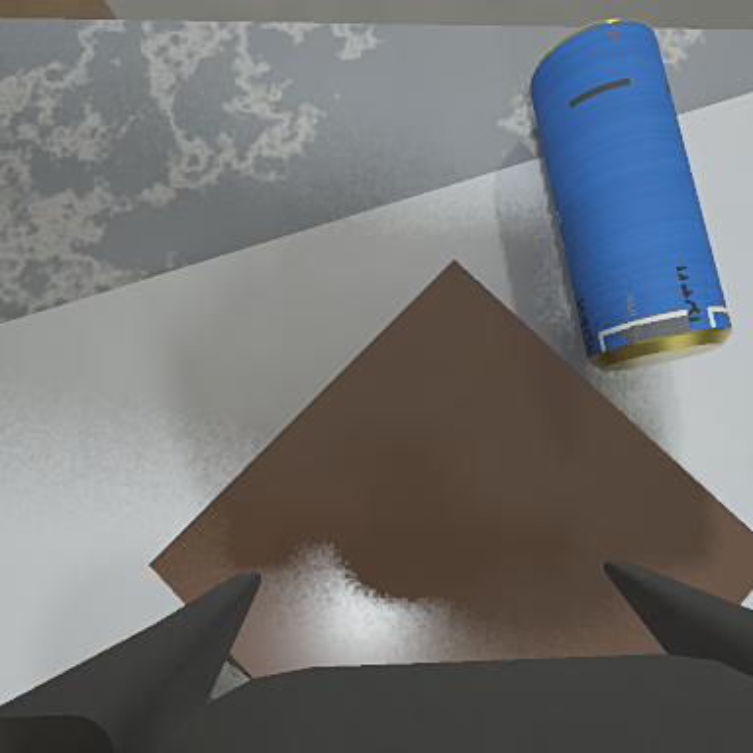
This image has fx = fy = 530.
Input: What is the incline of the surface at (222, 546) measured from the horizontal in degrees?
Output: 0°
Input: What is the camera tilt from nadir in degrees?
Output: 9°
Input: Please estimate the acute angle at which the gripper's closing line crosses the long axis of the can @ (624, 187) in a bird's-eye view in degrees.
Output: 82°
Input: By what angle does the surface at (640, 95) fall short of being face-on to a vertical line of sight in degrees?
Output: 6°
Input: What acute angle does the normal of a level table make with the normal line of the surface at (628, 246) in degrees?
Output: 30°
